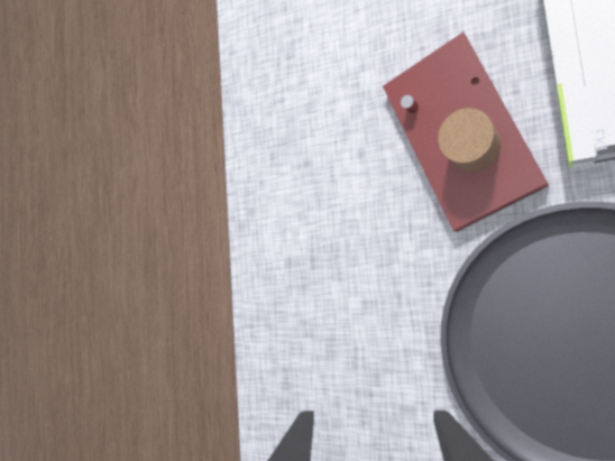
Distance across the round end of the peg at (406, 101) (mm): 8 mm
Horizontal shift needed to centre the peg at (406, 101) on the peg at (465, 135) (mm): 52 mm
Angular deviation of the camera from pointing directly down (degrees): 31°
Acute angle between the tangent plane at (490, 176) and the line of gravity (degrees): 90°
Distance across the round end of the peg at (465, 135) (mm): 32 mm
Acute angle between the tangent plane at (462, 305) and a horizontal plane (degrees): 28°
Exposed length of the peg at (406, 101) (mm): 13 mm
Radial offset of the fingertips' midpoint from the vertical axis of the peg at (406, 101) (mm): 164 mm
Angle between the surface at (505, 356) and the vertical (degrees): 90°
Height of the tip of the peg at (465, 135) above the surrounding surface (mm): 31 mm
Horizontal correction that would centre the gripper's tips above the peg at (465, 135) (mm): 130 mm
